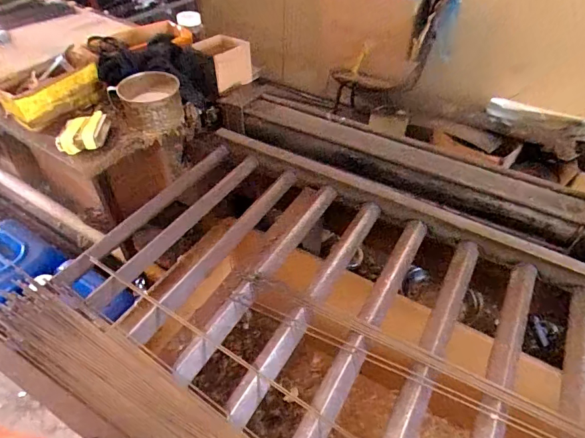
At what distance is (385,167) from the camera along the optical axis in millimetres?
859

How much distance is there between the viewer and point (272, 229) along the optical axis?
0.77 meters

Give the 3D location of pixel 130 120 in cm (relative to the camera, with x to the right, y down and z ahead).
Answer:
(-36.5, -22.3, 89.2)

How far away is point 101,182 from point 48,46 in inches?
22.67

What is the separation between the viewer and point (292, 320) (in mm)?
606

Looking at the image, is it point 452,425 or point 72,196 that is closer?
point 452,425

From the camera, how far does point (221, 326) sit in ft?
2.00

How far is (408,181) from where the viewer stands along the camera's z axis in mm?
849

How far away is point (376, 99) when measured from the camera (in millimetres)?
2027

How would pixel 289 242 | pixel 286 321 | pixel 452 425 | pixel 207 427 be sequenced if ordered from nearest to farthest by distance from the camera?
pixel 207 427
pixel 286 321
pixel 289 242
pixel 452 425

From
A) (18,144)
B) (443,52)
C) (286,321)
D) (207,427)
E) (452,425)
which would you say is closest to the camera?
(207,427)

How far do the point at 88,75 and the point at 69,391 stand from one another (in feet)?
2.33

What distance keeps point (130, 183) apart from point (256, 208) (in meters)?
0.44

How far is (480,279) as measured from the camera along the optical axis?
3.395 ft

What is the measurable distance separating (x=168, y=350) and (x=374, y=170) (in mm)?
554

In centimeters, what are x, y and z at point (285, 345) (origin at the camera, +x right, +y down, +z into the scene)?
(-1.1, 19.3, 60.1)

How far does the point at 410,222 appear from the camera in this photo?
0.77 m

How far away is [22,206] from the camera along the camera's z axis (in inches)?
59.67

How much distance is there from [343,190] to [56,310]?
543mm

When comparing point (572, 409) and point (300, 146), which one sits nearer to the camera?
point (572, 409)

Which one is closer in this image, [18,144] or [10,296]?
[10,296]

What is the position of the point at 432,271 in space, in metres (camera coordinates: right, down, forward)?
(0.400, 0.151, 1.130)

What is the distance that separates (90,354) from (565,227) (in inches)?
32.78
